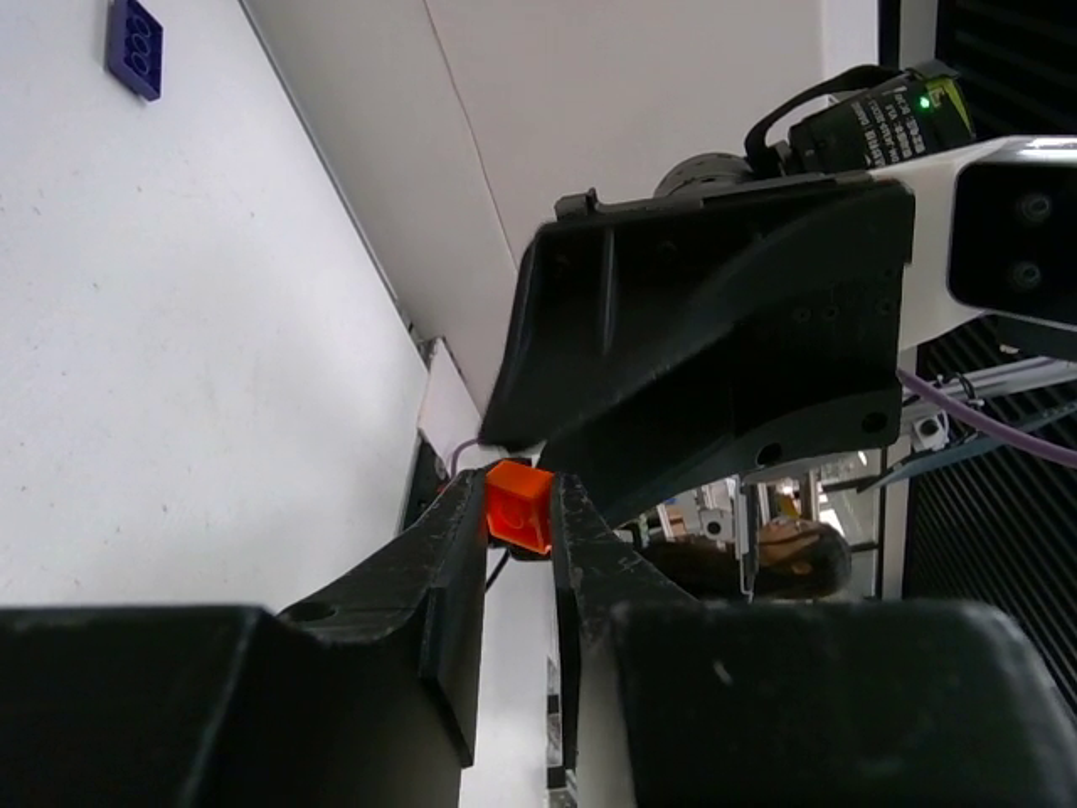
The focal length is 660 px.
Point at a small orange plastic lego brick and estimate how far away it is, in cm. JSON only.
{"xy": [517, 489], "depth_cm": 13.8}
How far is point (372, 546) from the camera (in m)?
0.604
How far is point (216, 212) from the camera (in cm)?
48.6
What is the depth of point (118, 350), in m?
0.368
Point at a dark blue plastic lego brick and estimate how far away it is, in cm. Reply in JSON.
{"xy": [137, 34], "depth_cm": 42.8}
